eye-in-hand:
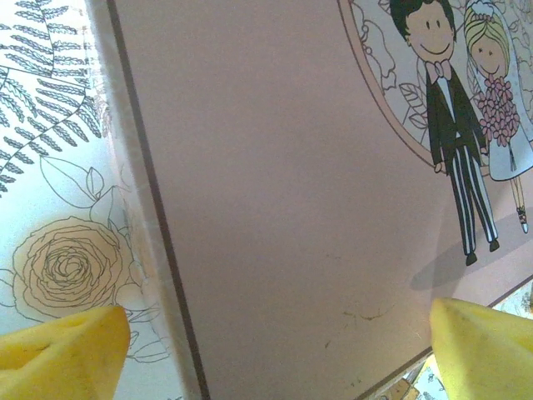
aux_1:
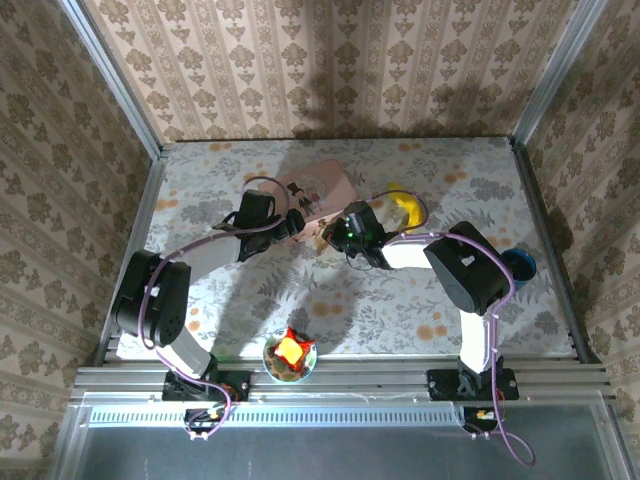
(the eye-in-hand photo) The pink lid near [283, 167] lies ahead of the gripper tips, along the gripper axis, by 0.3 in.
